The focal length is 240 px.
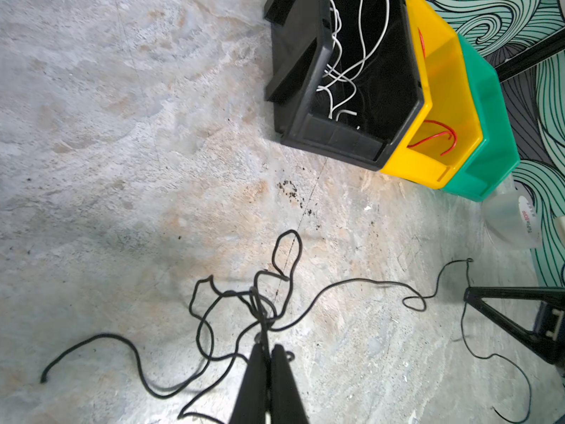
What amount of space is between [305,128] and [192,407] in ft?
0.64

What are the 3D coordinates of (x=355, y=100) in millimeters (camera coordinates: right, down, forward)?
(80, -117, 278)

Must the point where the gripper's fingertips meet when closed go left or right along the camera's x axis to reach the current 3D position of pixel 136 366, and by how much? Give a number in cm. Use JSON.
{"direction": "left", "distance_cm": 7.6}

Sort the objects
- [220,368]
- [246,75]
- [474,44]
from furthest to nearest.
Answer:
[474,44] → [246,75] → [220,368]

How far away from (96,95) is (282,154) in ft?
0.47

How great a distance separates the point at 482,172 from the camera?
0.38 metres

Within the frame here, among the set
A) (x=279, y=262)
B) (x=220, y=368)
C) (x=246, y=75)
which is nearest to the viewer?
(x=220, y=368)

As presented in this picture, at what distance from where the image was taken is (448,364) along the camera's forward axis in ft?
0.99

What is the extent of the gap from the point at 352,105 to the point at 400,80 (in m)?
0.06

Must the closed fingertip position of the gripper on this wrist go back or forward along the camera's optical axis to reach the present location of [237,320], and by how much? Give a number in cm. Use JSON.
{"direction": "forward", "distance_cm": 7.4}

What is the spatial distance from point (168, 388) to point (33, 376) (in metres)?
0.07

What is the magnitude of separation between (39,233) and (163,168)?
0.07 metres

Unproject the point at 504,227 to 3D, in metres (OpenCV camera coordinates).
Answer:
(0.372, 0.025, 0.431)

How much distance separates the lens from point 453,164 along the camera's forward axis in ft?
0.98

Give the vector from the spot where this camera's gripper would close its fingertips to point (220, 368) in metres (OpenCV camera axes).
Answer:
(-0.034, 0.044, 0.061)

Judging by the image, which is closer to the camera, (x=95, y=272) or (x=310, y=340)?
(x=95, y=272)

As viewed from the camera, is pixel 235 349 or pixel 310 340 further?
pixel 310 340

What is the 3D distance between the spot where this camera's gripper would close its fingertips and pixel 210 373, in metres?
0.08

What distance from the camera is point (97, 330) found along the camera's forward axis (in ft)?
0.40

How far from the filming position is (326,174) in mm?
250

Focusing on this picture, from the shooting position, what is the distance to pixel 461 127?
29.8 centimetres

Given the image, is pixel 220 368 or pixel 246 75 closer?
pixel 220 368

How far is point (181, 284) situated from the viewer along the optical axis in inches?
5.95

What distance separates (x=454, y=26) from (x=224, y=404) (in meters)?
0.80

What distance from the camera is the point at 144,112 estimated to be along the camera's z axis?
16.1 centimetres

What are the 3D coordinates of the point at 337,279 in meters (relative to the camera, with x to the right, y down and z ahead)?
(0.050, 0.060, 0.229)

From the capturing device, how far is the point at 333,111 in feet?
0.90
